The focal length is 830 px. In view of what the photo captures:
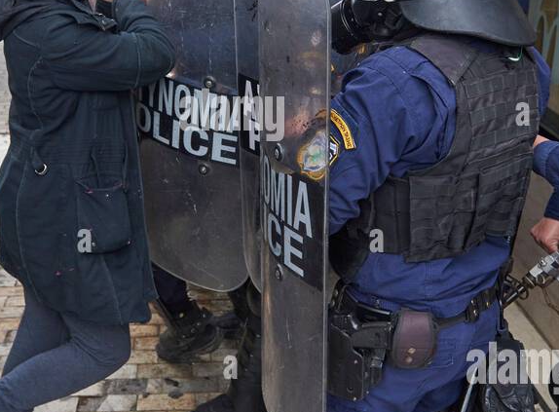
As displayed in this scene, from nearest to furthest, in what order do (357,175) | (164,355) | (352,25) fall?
(357,175) → (352,25) → (164,355)

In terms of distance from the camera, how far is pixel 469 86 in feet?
6.29

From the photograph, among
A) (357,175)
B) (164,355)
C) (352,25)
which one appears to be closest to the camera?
(357,175)

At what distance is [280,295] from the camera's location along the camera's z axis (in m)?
2.18

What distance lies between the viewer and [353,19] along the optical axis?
2258 millimetres

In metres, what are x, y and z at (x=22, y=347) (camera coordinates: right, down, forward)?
(-0.85, 0.46, 2.71)

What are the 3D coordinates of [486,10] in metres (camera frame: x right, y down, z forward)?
(0.49, -0.46, 1.95)

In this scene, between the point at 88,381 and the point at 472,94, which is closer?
the point at 472,94

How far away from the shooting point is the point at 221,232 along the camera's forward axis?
112 inches

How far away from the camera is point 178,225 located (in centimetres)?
295

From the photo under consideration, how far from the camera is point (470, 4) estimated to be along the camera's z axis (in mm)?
1951

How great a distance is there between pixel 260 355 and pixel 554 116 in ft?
6.15

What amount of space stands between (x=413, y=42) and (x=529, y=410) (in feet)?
3.37

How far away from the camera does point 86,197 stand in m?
2.40

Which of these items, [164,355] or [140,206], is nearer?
[140,206]

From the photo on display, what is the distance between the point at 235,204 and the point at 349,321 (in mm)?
864

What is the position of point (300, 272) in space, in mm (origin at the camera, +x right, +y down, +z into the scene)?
(49, 160, 2034)

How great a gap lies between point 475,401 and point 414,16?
1.05m

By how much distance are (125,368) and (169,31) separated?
1.56m

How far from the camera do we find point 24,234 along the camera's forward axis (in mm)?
2427

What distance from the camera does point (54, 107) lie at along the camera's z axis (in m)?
2.32

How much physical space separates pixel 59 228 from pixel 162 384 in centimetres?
128

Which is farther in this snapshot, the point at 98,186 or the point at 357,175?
the point at 98,186
